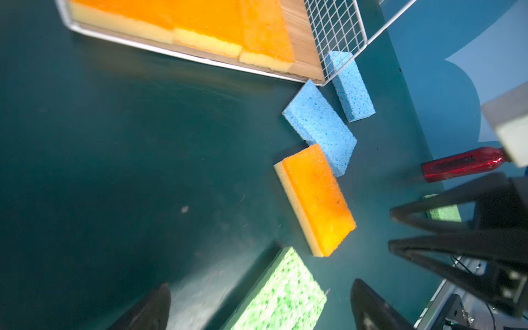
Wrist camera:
1. Please identify whether the blue sponge near <308, 112> or the green sponge near <283, 304> is closer to the gripper's fingertips.
The green sponge.
2. If the goal is alignment with the orange sponge near <318, 202>, is the correct sideways move for the gripper right or left?
Right.
3. Hey, if I nudge the gripper 0.05 m forward, are the fingertips going to end up past the orange sponge near <318, 202>?
No.
4. Which vertical direction in the frame gets the orange sponge near <318, 202> over to the green sponge near <283, 304>?
Down.
